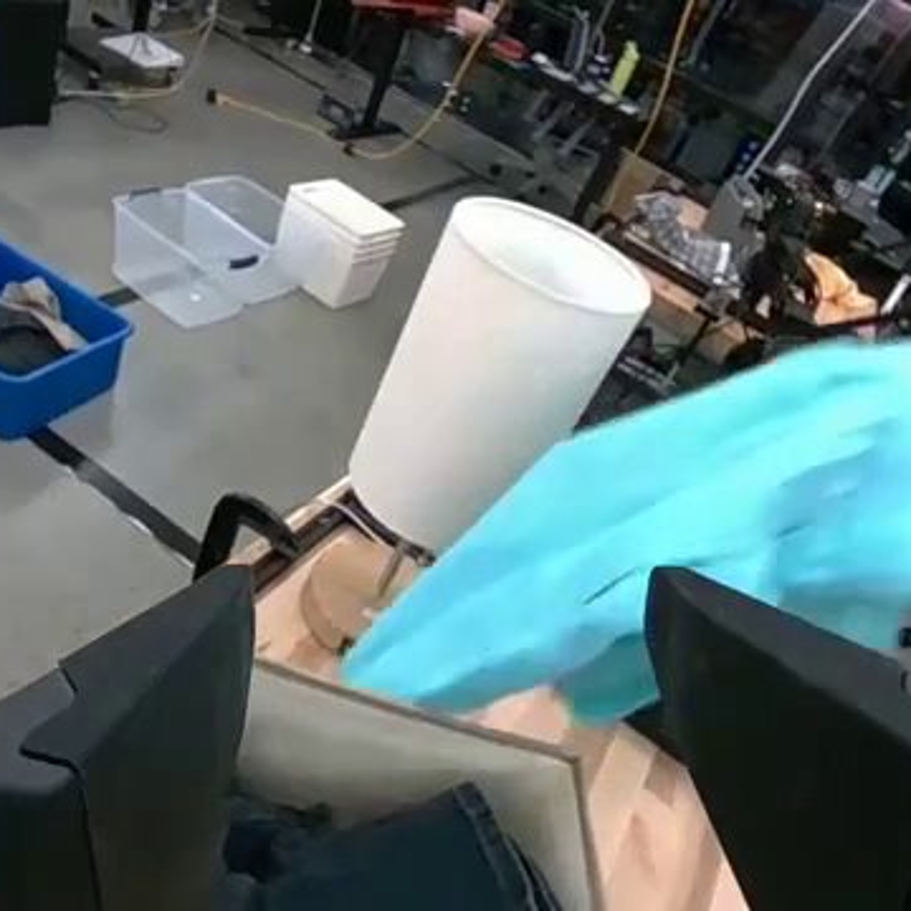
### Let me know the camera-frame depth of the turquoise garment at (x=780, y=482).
Around 361 mm

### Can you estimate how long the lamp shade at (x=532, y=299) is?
Around 280 mm

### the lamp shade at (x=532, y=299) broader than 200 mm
No

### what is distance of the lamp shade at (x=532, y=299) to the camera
Around 550 mm

